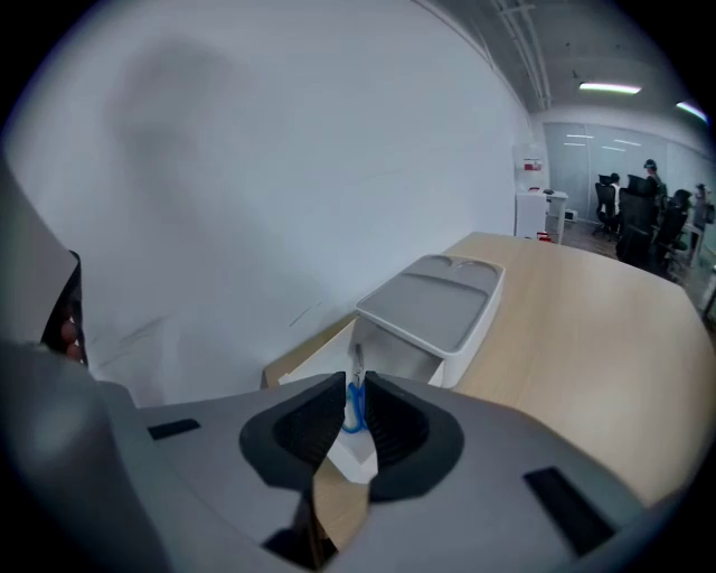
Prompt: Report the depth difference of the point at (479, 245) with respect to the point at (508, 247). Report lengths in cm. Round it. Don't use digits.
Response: Eight centimetres

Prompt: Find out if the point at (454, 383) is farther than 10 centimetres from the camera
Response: Yes

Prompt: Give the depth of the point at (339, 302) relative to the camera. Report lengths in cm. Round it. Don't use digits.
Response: Forty-two centimetres

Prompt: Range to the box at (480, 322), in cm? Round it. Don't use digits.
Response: Twenty centimetres

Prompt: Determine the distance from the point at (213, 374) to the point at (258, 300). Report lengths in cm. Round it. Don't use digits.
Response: Twenty-one centimetres

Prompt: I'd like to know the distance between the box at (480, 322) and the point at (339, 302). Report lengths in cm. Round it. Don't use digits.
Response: Thirty centimetres

